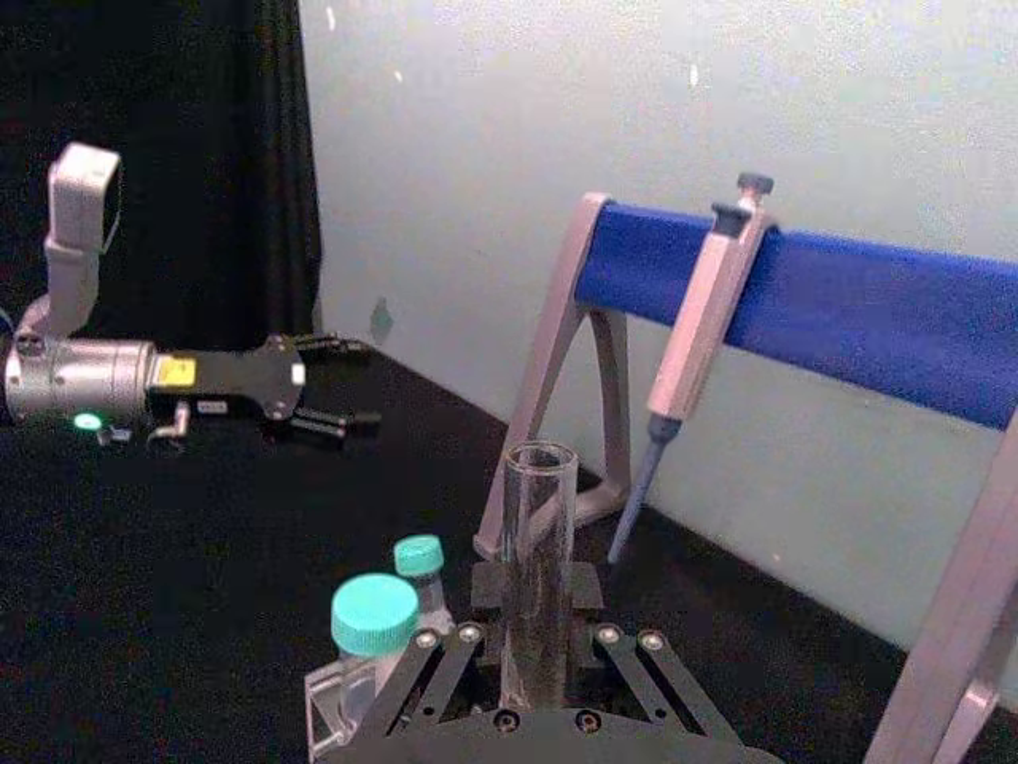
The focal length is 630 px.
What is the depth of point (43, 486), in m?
0.55
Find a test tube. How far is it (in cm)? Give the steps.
Location: (538, 508)
Endpoints: (506, 575), (570, 577)
Apparent span = √((570 - 506)² + (577 - 575)²) = 64 px
True span ≈ 1.4 cm
Depth = focal length · true span / apparent span = 630 · 1.4 / 64 = 13.8 cm
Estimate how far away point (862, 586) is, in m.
0.45
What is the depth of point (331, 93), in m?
0.92
